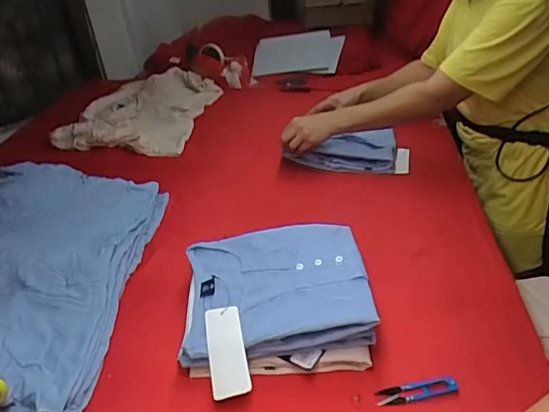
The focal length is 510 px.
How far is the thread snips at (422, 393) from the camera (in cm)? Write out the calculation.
Edge pixels: (379, 401), (458, 386)
Actual size ≈ 10.3 cm
Size in pixels = √((458 − 379)² + (401 − 386)²) = 80 px
Distance = focal length × actual size ÷ size in pixels = 510 × 10.3 ÷ 80 = 65.7 cm
